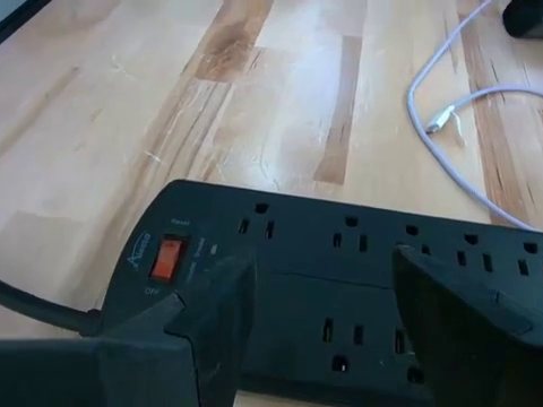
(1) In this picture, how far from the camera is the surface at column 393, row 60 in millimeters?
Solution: 309 mm
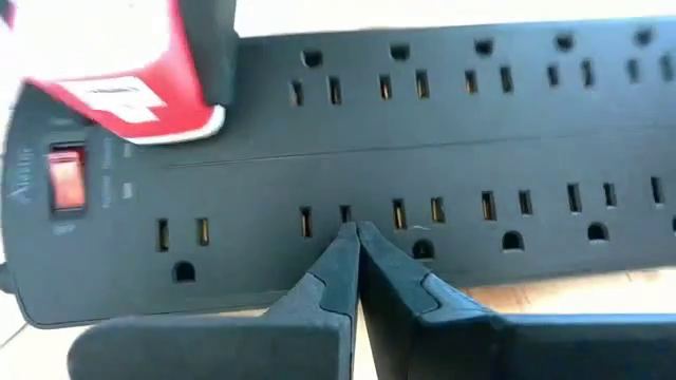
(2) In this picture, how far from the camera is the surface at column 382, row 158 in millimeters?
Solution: 119 mm
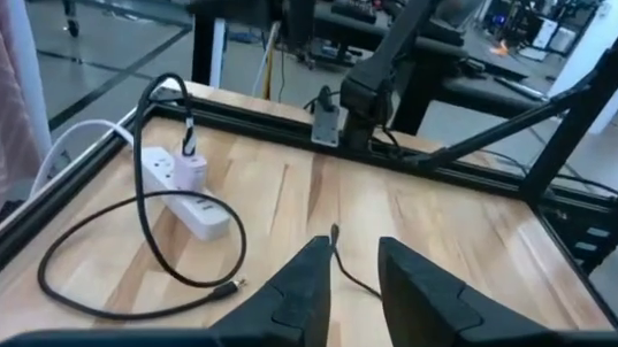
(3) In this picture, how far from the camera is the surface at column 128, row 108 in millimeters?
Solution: 2321 mm
